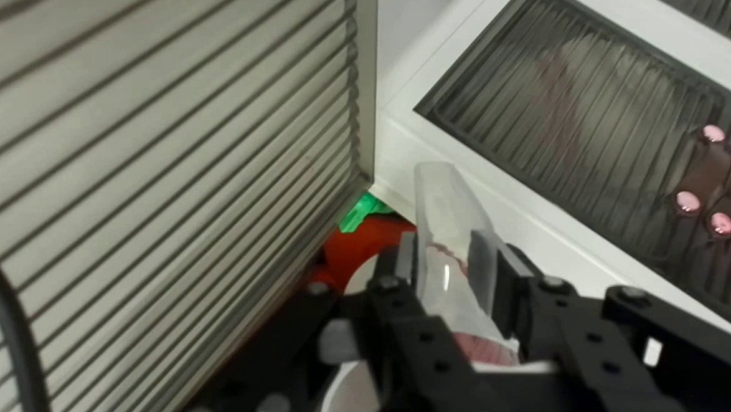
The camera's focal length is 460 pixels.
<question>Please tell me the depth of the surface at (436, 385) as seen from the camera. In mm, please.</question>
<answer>82 mm.</answer>
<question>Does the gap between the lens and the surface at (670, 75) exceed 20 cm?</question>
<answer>Yes.</answer>
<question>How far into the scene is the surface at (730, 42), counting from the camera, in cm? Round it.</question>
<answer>42 cm.</answer>
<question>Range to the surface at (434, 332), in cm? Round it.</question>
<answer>10 cm.</answer>
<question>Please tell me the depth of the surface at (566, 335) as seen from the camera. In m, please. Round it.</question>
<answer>0.10 m.</answer>
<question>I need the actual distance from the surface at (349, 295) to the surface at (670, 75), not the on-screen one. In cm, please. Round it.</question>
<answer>41 cm.</answer>
